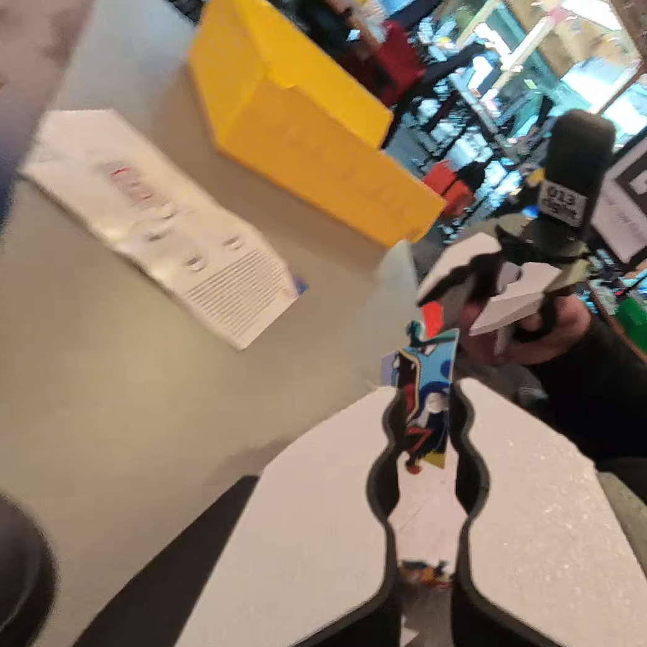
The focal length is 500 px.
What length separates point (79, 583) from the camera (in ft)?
0.69

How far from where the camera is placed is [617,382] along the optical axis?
44.7cm

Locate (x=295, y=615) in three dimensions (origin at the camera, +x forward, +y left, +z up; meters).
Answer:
(0.064, 0.004, -0.040)

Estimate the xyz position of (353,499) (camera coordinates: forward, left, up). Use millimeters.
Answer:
(84, -6, -31)

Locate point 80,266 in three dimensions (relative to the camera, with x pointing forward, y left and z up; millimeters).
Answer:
(352, 138, 28)

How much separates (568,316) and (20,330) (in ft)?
1.17

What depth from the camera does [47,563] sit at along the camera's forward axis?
20.8 centimetres

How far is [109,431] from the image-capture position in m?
0.28

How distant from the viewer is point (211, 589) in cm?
7.0

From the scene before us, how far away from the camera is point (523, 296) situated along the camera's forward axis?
0.32 metres

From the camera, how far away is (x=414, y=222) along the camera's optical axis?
716 mm

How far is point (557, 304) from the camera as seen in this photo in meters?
0.37

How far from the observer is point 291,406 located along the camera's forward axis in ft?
1.22
